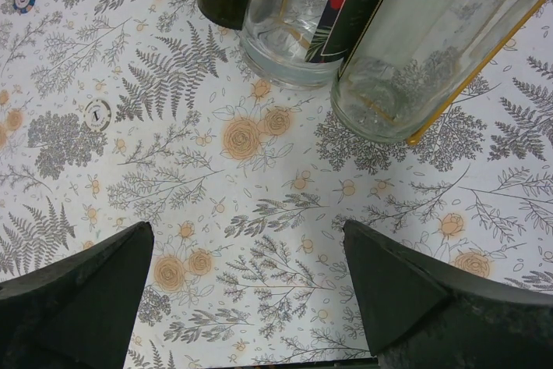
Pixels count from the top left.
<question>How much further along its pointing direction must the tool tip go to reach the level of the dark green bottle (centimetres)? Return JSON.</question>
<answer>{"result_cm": 23.4}</answer>
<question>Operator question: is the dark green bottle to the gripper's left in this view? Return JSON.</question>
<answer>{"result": true}</answer>
